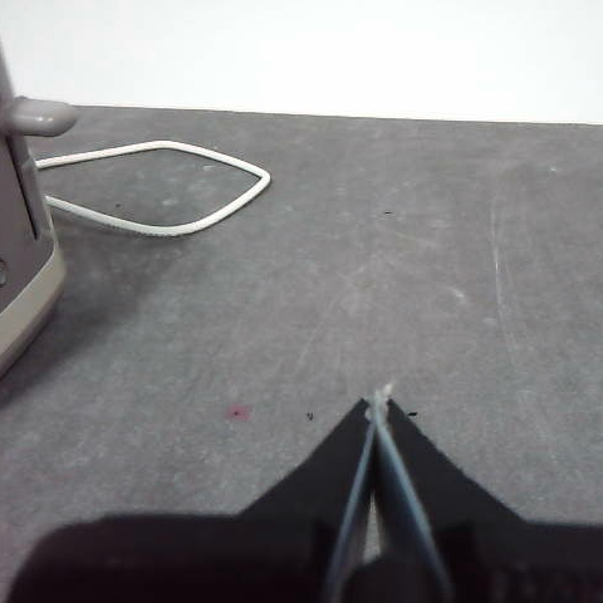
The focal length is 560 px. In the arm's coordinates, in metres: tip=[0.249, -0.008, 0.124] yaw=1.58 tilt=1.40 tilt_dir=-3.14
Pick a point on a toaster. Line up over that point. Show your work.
Toaster: at (5, 239)
Going straight down, the gripper lands: below the image
Offset right in the image ≈ -0.180 m
Offset up in the image ≈ 0.146 m
Image right, in the arm's axes = (cos(yaw), sin(yaw)) = (cos(1.58), sin(1.58)) = (-0.009, 1.000)
Image up, in the arm's axes = (-sin(yaw), cos(yaw)) = (-1.000, -0.009)
Move = offset right · image right + offset up · image up = -0.180 · (-0.009, 1.000) + 0.146 · (-1.000, -0.009) = (-0.144, -0.181) m
Target = tip + move = (0.249, -0.008) + (-0.144, -0.181) = (0.105, -0.189) m
Distance to move = √((-0.144)² + (-0.181)²) = 0.231 m
Lined up before the move (within 0.02 m)? 0.231 ≥ 0.02, so no
